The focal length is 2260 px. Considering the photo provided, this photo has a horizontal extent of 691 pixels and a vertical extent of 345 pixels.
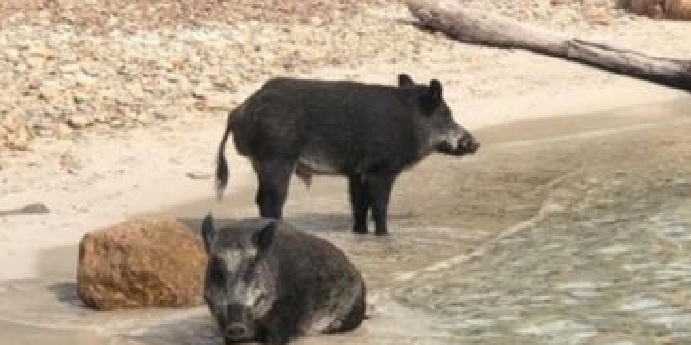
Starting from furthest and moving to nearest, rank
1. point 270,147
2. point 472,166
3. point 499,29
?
point 499,29 > point 472,166 > point 270,147

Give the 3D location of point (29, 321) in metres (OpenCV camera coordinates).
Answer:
(-1.53, 0.72, 11.05)

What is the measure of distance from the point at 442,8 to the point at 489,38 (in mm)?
721

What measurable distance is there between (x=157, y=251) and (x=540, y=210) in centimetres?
389

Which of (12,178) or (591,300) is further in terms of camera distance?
(12,178)

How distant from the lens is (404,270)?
41.6 feet

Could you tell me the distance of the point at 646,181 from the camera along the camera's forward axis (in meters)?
15.7

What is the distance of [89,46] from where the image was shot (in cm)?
1883

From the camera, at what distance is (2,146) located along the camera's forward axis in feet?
50.4

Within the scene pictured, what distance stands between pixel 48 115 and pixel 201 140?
3.62 feet

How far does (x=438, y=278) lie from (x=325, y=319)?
167 centimetres

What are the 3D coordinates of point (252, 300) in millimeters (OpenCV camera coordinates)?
(-426, 587, 10396)

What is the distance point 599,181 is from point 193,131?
301 cm

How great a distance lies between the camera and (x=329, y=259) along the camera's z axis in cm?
1102

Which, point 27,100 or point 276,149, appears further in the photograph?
point 27,100

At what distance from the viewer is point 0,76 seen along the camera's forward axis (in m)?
17.3

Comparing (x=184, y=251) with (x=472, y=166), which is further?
(x=472, y=166)

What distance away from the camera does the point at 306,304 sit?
10.8 metres

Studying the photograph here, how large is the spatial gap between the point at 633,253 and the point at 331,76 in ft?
20.5

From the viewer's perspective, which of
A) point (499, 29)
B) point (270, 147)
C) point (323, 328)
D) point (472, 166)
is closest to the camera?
point (323, 328)

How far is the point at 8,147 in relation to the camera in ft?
50.4

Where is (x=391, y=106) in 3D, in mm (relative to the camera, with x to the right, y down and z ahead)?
(280, -401, 13747)

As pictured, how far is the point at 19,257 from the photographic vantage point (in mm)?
12611
